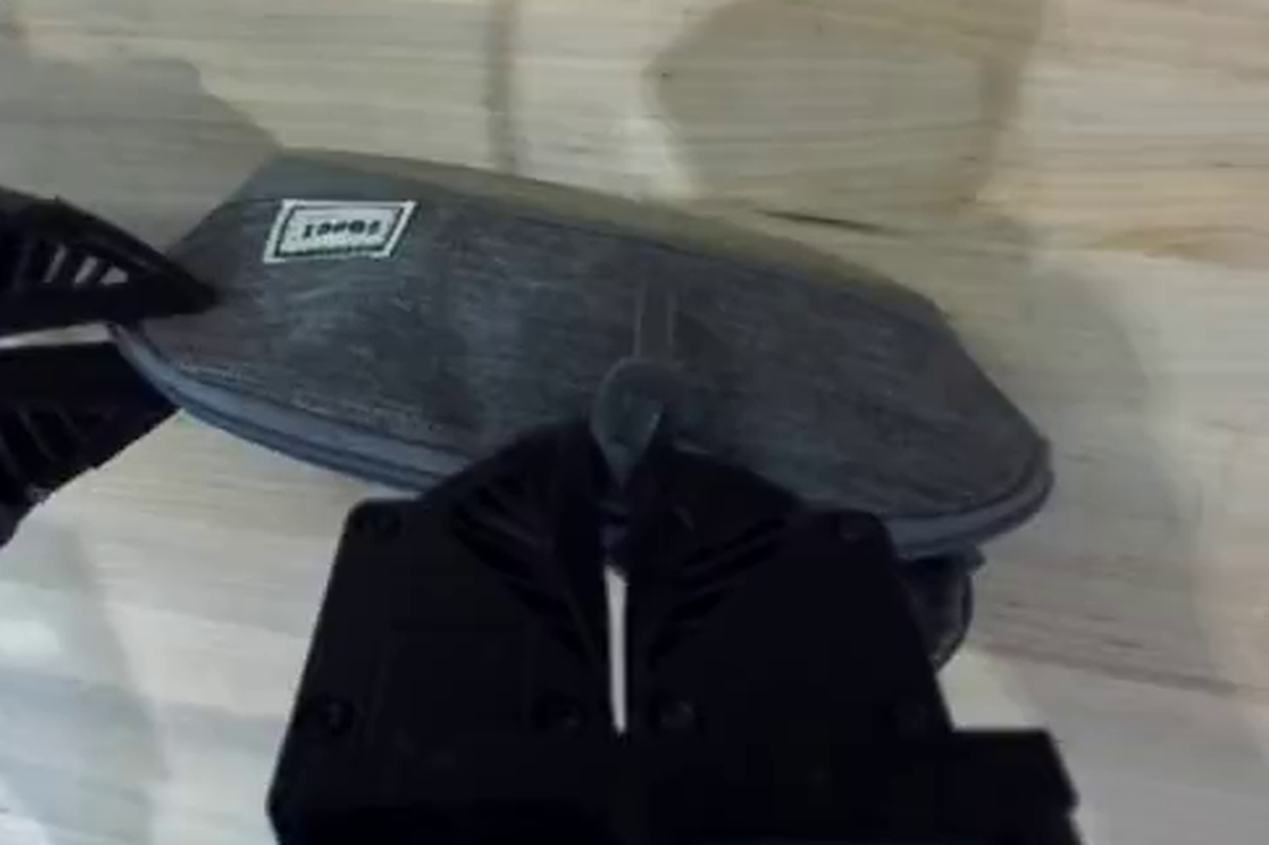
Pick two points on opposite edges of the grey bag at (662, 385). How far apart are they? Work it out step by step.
Physical size ≈ 22.4 cm
Opposite edges: (176, 248), (1045, 493)
Size in pixels = √((1045 - 176)² + (493 - 248)²) = 903 px
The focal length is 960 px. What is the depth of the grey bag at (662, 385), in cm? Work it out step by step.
Depth = focal length · physical size / size in pixels = 960 · 22.4 / 903 = 23.8 cm
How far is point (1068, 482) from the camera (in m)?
0.280
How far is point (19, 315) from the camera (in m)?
0.215
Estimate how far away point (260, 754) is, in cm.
39.0
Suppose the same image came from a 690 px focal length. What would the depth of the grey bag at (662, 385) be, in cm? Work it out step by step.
Depth = focal length · physical size / size in pixels = 690 · 22.4 / 903 = 17.1 cm
